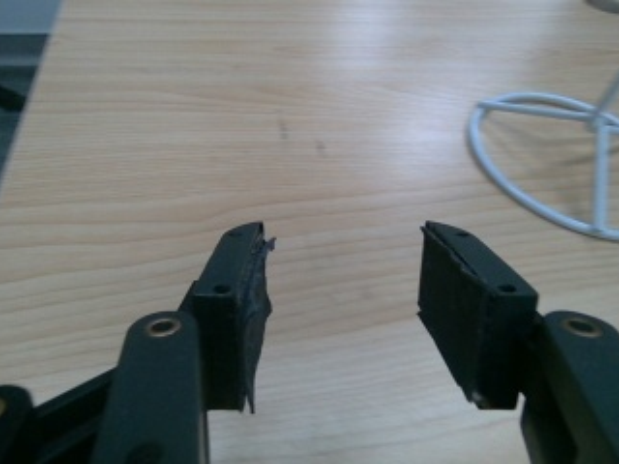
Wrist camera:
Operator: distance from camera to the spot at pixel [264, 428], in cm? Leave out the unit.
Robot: 14.8
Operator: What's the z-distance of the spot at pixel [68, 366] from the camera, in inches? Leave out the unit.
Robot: 6.0
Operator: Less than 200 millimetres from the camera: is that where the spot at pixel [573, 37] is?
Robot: No
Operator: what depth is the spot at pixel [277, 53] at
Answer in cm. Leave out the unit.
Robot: 31.5
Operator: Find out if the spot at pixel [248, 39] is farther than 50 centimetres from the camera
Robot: No
